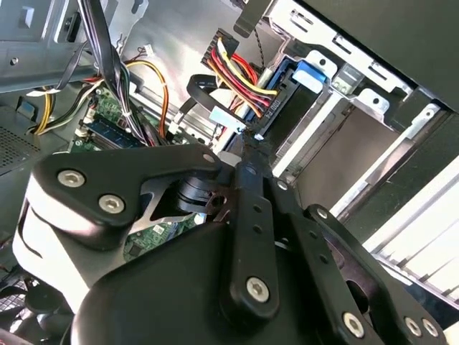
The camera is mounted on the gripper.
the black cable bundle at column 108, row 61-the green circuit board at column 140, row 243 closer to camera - the black cable bundle
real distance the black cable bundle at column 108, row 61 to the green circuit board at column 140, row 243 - 261 millimeters
